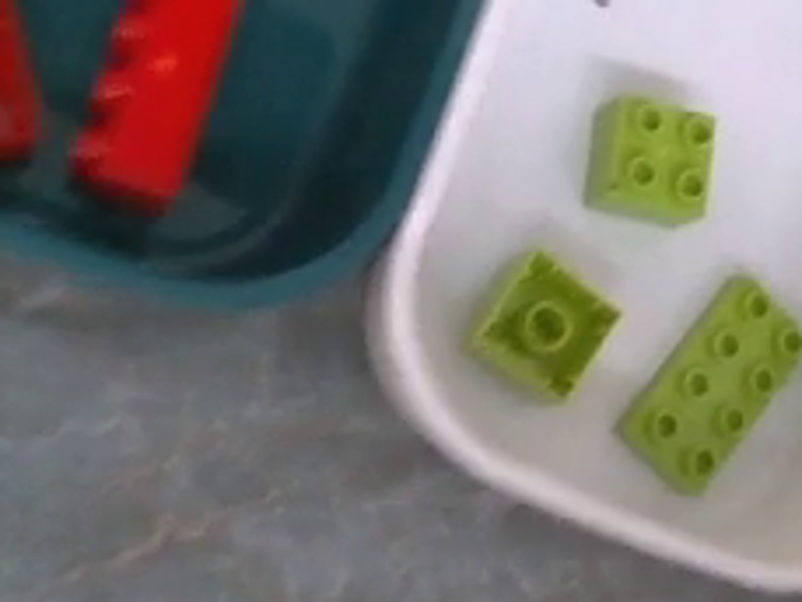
Query: Were the wrist camera rolled upside down about its lens axis, would the square green brick near [544, 323] show up to the left or right of the green block near [747, 348]?
Result: Right
Query: Would denying that the square green brick near [544, 323] is to the left of the green block near [747, 348] be a mistake?
Result: Yes
